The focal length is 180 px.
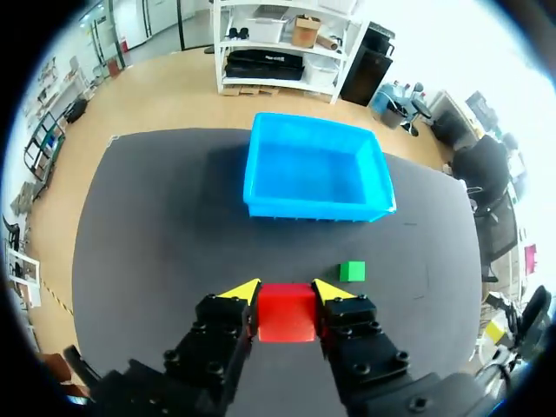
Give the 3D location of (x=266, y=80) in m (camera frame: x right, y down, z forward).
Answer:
(-0.182, -1.198, 1.335)

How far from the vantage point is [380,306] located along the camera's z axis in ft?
0.85

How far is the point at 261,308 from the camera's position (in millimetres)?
90

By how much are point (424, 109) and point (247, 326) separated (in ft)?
7.79

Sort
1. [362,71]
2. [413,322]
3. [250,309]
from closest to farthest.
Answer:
[250,309] → [413,322] → [362,71]

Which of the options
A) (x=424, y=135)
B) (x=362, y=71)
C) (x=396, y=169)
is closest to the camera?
(x=396, y=169)

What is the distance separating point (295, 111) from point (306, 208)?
1.46 meters

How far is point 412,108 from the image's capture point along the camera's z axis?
1.44 metres

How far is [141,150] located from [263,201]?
1.100ft

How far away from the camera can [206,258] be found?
251 millimetres

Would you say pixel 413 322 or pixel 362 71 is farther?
pixel 362 71

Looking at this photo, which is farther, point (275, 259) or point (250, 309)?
point (275, 259)

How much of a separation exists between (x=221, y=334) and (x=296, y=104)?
1.74 m

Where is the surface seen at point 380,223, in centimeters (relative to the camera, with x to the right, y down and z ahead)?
(18.0, 2.1, 31.6)

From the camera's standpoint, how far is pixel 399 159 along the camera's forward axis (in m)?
0.40

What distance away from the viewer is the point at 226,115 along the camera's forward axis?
4.247 ft

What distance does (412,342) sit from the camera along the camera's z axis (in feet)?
0.77

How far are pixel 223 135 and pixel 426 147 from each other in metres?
2.37

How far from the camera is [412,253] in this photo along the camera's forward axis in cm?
30.5

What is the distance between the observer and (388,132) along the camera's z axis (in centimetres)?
155.5

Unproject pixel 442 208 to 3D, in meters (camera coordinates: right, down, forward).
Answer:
(0.433, -0.010, 0.370)

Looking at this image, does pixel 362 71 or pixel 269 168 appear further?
pixel 362 71

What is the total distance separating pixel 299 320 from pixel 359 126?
1.78 metres
